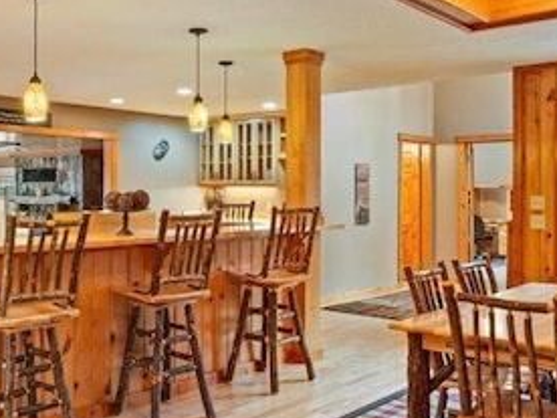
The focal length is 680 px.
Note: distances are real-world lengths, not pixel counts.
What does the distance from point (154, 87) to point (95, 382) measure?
3443 millimetres

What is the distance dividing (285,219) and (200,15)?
1433 mm

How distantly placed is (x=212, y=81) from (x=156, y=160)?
2689mm

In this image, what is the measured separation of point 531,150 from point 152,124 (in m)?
4.66

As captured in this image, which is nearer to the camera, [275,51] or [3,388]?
[3,388]

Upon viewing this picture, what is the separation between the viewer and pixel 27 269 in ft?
10.5

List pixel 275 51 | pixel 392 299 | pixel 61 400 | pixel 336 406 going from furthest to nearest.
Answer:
pixel 392 299 → pixel 275 51 → pixel 336 406 → pixel 61 400

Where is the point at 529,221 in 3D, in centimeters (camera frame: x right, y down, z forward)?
(202, 9, 570)

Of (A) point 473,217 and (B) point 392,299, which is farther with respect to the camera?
(A) point 473,217

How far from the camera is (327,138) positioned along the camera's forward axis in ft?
25.5

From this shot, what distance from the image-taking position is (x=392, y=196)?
8.76 meters

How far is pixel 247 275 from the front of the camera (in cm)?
449

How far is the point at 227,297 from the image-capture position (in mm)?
4685

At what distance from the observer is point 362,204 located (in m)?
8.27

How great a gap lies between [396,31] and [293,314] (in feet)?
6.40

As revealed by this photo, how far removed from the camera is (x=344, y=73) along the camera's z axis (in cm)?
586

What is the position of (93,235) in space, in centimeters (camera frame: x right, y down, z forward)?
(-114, 16, 415)

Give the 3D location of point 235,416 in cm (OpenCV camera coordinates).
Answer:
(-25, 117, 388)

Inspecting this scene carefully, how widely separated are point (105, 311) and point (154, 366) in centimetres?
48

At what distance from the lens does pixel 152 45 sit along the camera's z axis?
4654 millimetres

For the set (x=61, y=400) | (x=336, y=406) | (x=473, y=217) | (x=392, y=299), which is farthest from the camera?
(x=473, y=217)

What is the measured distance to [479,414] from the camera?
258cm
